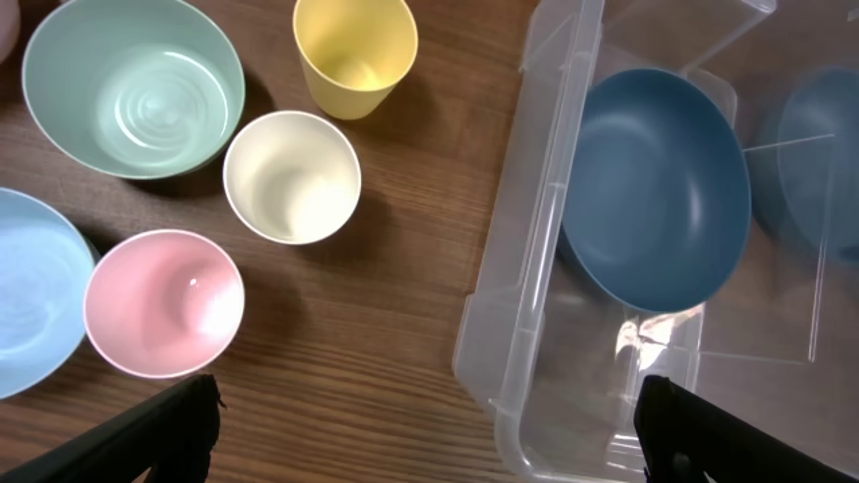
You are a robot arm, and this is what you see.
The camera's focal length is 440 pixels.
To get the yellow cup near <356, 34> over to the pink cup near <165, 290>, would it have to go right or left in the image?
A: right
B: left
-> B
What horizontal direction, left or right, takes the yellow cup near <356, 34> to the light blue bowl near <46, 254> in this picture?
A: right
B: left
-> B
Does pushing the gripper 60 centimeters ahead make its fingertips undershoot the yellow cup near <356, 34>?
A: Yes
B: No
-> B
